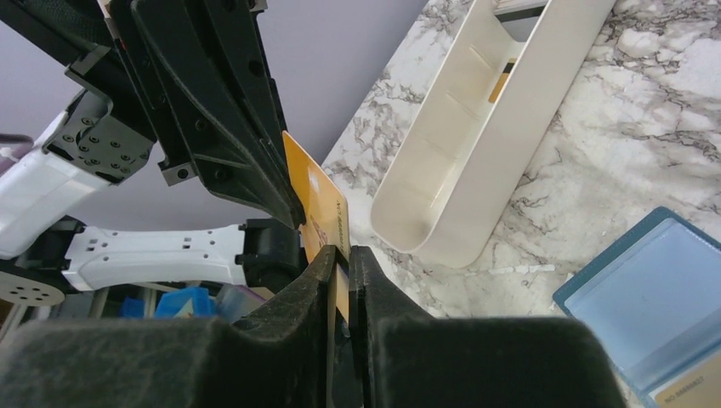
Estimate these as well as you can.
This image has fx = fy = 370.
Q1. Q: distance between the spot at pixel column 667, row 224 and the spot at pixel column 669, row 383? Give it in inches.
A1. 4.1 inches

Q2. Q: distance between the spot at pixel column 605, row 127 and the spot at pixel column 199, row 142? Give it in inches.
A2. 12.6 inches

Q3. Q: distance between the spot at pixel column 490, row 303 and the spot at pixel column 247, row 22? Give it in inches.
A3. 11.7 inches

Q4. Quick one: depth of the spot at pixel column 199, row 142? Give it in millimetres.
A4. 198 millimetres

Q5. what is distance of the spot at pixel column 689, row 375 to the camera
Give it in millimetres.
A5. 214 millimetres

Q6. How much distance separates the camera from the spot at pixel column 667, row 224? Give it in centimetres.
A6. 25.2 centimetres

